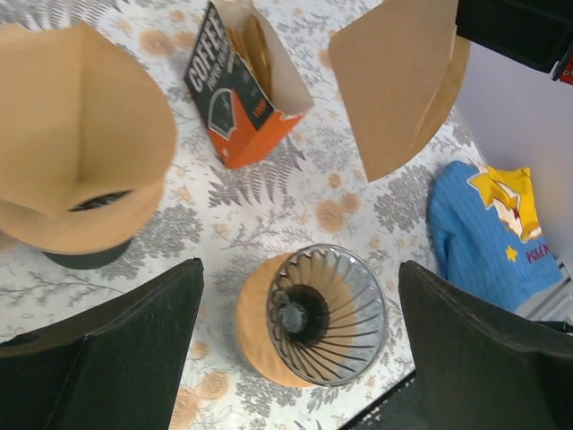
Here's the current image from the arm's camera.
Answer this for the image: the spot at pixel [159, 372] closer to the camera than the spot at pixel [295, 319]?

Yes

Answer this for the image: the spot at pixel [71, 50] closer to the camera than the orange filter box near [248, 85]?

Yes

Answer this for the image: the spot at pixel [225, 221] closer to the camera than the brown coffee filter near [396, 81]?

No

